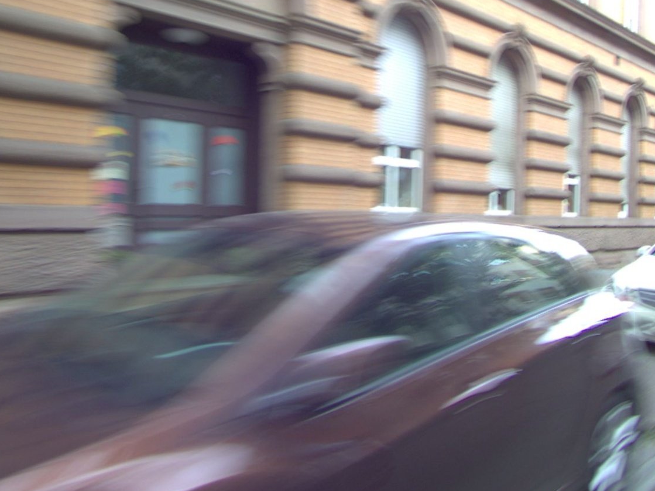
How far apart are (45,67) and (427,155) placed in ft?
21.6

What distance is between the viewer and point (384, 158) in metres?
9.62

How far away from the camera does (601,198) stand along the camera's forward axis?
1468cm

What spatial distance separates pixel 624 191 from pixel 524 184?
19.2 feet

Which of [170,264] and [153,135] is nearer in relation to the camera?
[170,264]

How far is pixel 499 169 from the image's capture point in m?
12.0

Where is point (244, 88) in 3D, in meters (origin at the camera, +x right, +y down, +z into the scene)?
(-1.15, -2.10, 7.90)

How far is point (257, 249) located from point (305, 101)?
5.57 m

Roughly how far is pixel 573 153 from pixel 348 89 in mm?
8397

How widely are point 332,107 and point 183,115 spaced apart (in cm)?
201

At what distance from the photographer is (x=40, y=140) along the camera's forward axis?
17.4 ft

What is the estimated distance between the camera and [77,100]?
541 centimetres

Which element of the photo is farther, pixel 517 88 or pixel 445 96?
pixel 517 88

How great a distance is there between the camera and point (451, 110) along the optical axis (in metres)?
10.1

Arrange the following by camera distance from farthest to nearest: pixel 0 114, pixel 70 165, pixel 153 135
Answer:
pixel 153 135
pixel 70 165
pixel 0 114

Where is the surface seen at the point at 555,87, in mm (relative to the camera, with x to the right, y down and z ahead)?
(4945, -3313, 12856)

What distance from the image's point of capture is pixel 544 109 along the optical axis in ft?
41.1

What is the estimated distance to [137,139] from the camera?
6.81m

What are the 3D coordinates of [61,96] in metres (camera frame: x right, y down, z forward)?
(-2.53, -1.36, 5.31)

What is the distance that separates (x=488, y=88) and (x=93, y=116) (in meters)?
7.76

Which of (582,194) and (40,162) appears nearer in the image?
(40,162)

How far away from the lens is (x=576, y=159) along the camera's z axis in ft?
47.3

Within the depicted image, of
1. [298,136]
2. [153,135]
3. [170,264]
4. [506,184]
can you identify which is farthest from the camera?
[506,184]
